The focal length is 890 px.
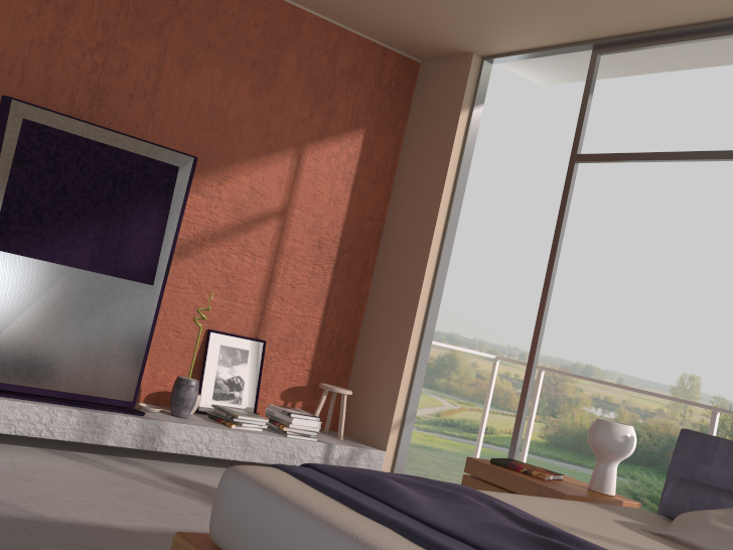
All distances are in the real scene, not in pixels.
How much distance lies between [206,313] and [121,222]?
109 centimetres

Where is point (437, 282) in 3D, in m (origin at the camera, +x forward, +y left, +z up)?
(6.36, -0.50, -0.05)

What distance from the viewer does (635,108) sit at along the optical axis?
23.4 m

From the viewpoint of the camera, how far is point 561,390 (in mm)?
23000

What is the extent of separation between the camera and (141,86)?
5524mm

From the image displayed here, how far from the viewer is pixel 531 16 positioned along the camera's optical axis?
18.1 feet

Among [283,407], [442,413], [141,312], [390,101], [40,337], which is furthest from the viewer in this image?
[442,413]

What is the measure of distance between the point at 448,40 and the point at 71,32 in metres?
2.58

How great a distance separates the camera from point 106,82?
5.38 metres

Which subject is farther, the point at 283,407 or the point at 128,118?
the point at 283,407

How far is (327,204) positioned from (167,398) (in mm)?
1783

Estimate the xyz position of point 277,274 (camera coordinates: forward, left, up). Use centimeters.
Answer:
(626, 63, 0)

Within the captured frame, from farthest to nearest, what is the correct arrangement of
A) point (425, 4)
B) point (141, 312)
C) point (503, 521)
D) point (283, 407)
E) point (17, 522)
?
point (283, 407), point (425, 4), point (141, 312), point (17, 522), point (503, 521)

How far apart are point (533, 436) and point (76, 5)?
1953 cm

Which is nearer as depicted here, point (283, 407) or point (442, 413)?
point (283, 407)

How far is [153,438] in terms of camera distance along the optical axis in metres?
5.18

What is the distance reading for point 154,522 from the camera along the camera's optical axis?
4.07m

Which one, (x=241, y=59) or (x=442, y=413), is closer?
(x=241, y=59)

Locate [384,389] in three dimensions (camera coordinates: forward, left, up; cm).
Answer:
(640, -12, -81)

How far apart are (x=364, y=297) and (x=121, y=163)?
233cm

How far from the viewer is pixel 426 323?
633 centimetres

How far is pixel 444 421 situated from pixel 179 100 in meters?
18.3

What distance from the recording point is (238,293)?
609 cm
